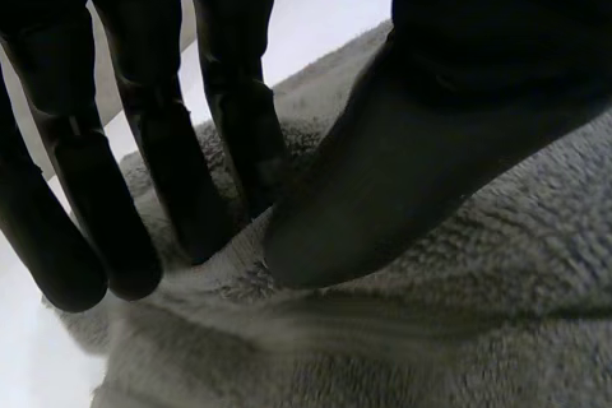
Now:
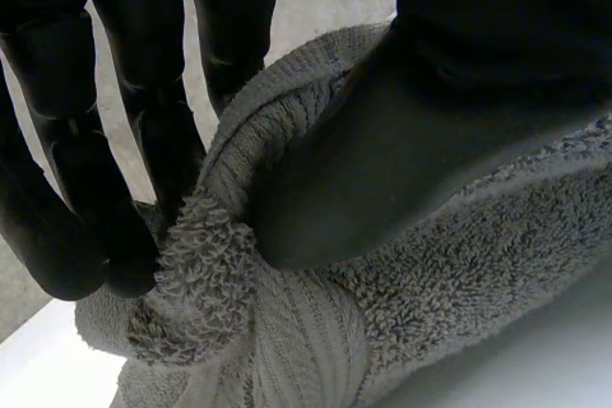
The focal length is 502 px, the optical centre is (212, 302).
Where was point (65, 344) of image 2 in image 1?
[5, 288]
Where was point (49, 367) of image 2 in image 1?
out of view
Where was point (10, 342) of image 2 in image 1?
out of view
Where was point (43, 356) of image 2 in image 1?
out of view
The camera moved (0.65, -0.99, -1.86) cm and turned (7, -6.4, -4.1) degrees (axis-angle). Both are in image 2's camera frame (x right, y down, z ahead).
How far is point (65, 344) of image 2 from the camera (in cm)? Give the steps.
Match in image 1: (5, 288)
Lens distortion: small
With the camera's turn undone = (5, 288) rotated by (-7, 6.4, 4.1) degrees = (67, 337)
Parallax in y = 337 − 344 = -7 px, too small to triangulate
Depth by eye ≈ 51.3 cm
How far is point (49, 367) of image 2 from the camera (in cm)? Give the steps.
Match in image 1: out of view, so can't triangulate
Depth by eye ≈ 49.1 cm
